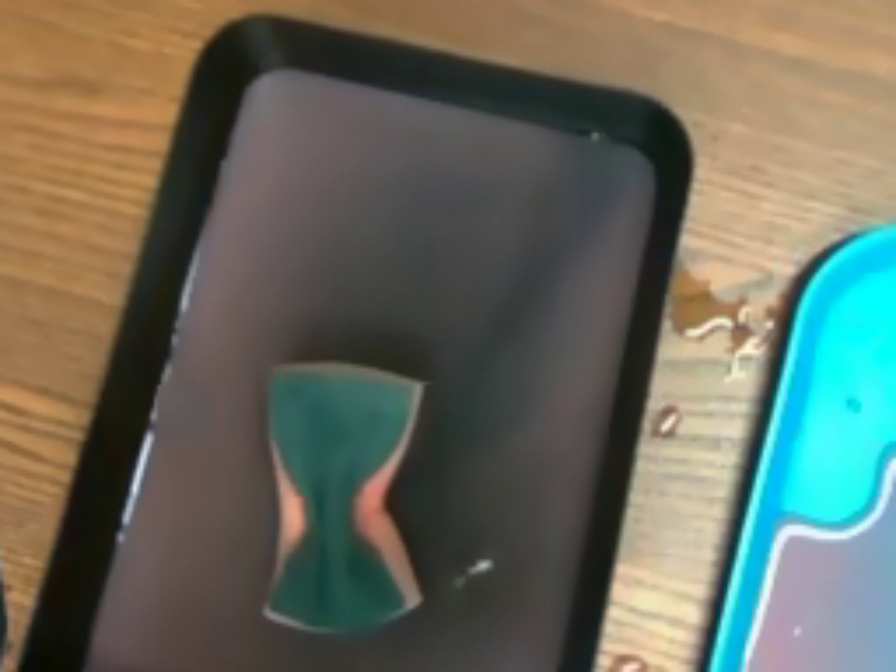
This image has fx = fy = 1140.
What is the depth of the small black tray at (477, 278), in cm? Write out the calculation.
Real size ≈ 19.9 cm
Edge pixels: (103, 386), (623, 499)
Apparent size = √((623 − 103)² + (499 − 386)²) = 532 px
Distance from the camera = focal length × real size ÷ apparent size = 1140 × 19.9 ÷ 532 = 42.6 cm
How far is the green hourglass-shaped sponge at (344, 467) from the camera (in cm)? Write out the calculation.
Real size ≈ 9.0 cm
Edge pixels: (340, 632), (348, 366)
Apparent size = √((348 − 340)² + (632 − 366)²) = 266 px
Distance from the camera = focal length × real size ÷ apparent size = 1140 × 9.0 ÷ 266 = 38.6 cm
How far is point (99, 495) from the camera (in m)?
0.415
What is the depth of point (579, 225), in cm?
44.6
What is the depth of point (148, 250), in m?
0.438
